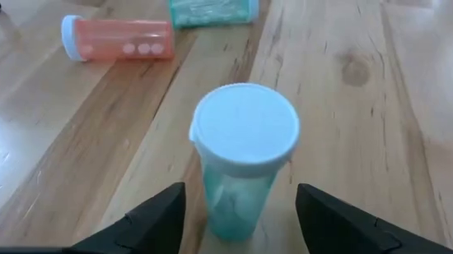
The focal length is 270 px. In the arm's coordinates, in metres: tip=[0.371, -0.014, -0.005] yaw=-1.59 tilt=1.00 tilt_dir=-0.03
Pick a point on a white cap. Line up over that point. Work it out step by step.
White cap: at (245, 131)
Going straight down, the gripper lands at: (246, 196)
Offset right in the image ≈ -0.005 m
Offset up in the image ≈ -0.010 m (measured parallel to the ground, though from here the point appears above the landing spot)
Image right, in the arm's axes = (cos(yaw), sin(yaw)) = (cos(-1.59), sin(-1.59)) = (-0.019, -1.000)
Image up, in the arm's axes = (-sin(yaw), cos(yaw)) = (1.000, -0.019)
Move = offset right × image right + offset up × image up = -0.005 × (-0.019, -1.000) + (-0.010) × (1.000, -0.019) = (-0.010, 0.005) m
New position = tip + move = (0.371, -0.014) + (-0.010, 0.005) = (0.361, -0.009) m
Distance to move = √((-0.010)² + 0.005²) = 0.011 m
Lined up to begin with (within 0.02 m)? 0.011 < 0.02, so yes
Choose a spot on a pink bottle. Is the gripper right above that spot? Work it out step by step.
Pink bottle: at (96, 39)
Going straight down, the gripper lands at: (246, 196)
Offset right in the image ≈ -0.086 m
Offset up in the image ≈ 0.100 m
Image right, in the arm's axes = (cos(yaw), sin(yaw)) = (cos(-1.59), sin(-1.59)) = (-0.019, -1.000)
Image up, in the arm's axes = (-sin(yaw), cos(yaw)) = (1.000, -0.019)
Move = offset right × image right + offset up × image up = -0.086 × (-0.019, -1.000) + 0.100 × (1.000, -0.019) = (0.102, 0.084) m
New position = tip + move = (0.371, -0.014) + (0.102, 0.084) = (0.473, 0.070) m
Distance to move = √(0.102² + 0.084²) = 0.132 m
Lined up (within 0.02 m)? 0.132 ≥ 0.02, so no
